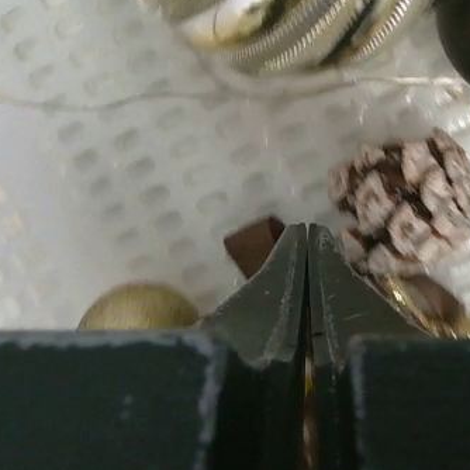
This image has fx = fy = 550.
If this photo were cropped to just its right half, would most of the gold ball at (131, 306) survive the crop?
No

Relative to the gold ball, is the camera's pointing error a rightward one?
Yes

